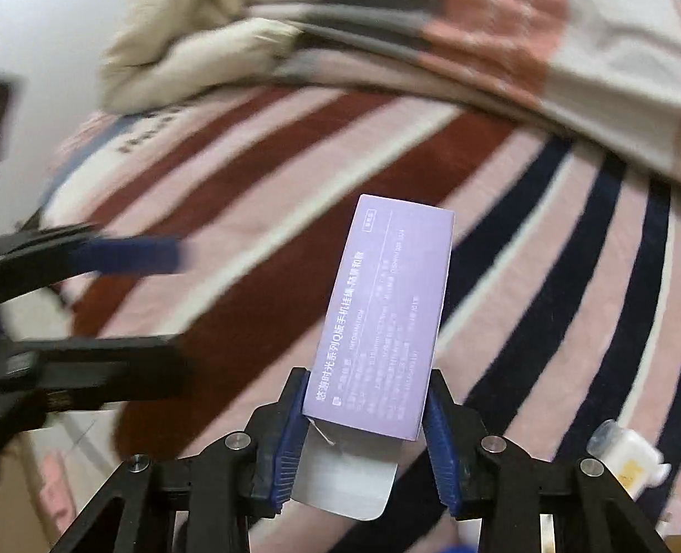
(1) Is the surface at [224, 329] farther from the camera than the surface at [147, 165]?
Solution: no
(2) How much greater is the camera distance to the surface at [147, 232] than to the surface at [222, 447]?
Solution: Measured from the camera, the surface at [147, 232] sits behind the surface at [222, 447] by 23.2 centimeters.
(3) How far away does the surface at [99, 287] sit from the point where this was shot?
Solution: From the viewpoint of this photo, the surface at [99, 287] is 27.3 centimeters away.
